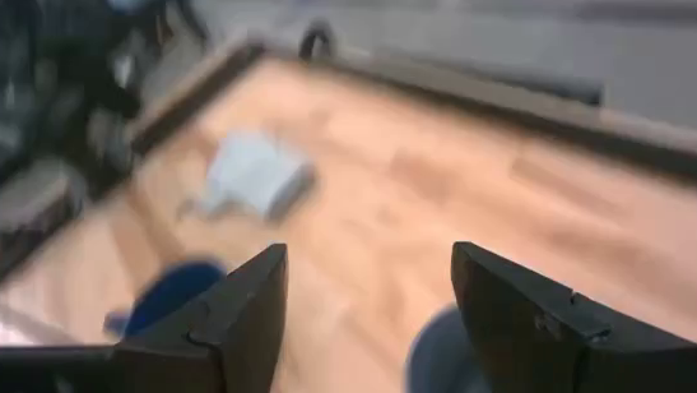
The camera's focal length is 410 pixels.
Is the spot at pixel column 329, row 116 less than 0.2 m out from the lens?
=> no
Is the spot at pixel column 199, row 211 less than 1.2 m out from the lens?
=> yes
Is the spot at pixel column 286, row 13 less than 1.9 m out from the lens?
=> no
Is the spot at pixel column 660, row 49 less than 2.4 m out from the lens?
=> yes
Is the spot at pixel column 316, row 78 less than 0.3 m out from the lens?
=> no
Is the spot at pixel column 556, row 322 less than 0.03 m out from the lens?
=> no
